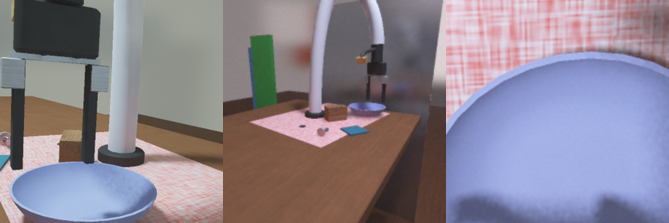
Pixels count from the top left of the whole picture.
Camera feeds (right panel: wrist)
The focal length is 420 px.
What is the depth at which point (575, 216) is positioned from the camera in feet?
0.841

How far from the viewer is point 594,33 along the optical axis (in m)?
0.226

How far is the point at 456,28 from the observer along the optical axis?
0.704ft

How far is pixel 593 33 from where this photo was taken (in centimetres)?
22.6

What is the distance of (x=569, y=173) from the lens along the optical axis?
0.809 ft

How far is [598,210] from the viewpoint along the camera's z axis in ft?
0.843

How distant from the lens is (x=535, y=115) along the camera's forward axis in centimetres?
23.2

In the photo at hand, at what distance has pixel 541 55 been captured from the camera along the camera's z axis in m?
0.226
